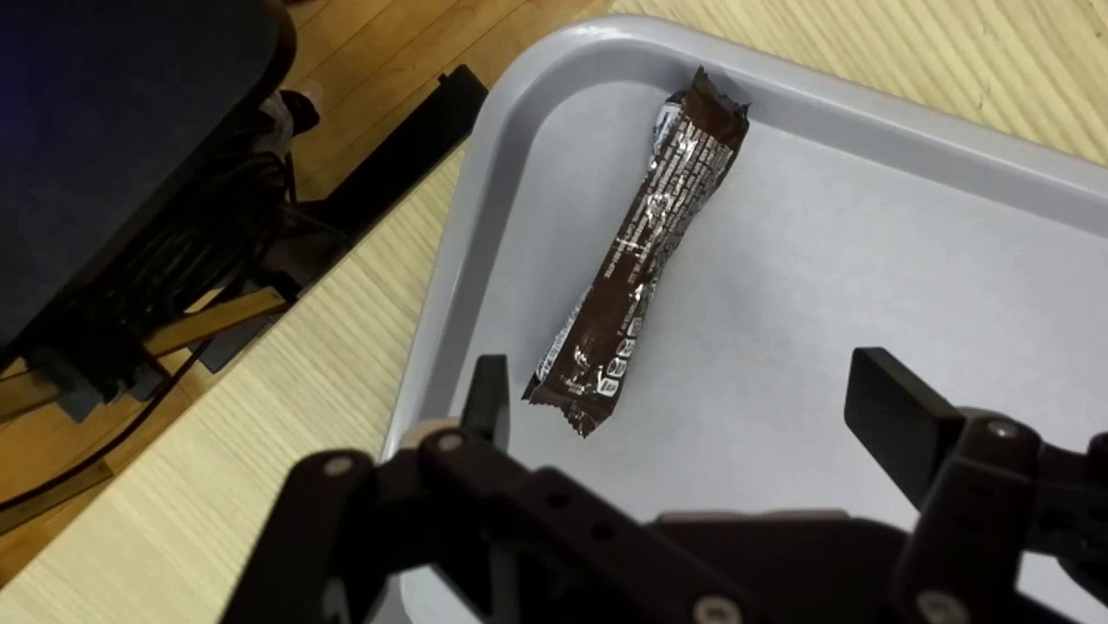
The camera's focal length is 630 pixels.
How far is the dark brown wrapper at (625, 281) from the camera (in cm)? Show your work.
Real span ≈ 13.0 cm
Edges: (562, 412), (718, 92)
Apparent span = √((718 − 562)² + (412 − 92)²) = 356 px
Distance from the camera = focal length × real span / apparent span = 630 × 13.0 / 356 = 23.0 cm
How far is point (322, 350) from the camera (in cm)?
27.6
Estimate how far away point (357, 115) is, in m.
0.972
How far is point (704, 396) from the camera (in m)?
0.263
